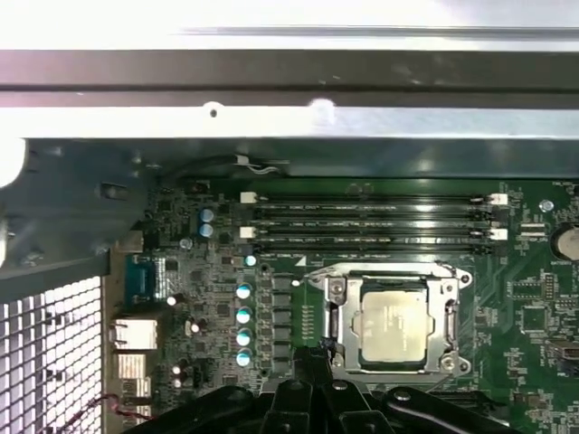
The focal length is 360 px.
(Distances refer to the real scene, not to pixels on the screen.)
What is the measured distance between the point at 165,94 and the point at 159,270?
170mm

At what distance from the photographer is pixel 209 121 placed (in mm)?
76

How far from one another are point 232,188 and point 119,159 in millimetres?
88

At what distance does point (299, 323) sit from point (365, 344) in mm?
42

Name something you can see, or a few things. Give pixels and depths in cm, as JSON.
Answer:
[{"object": "cpu", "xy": [391, 326], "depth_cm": 21.9}]

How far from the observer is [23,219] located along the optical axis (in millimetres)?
99

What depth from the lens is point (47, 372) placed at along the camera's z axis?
0.146 metres

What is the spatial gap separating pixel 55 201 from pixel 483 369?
25.0 cm

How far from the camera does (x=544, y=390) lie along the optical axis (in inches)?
8.95

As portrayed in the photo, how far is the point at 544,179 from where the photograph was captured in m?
0.226

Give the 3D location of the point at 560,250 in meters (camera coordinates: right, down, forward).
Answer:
(0.170, 0.018, 0.221)

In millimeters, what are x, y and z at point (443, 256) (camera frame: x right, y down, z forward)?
(98, 22, 225)

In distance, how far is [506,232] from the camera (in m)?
0.209

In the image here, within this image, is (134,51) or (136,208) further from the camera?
(136,208)

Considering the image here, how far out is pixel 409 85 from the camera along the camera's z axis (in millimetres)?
75

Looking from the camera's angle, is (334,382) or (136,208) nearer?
(334,382)

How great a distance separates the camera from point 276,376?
0.226 m

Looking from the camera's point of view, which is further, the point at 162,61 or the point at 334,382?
the point at 334,382
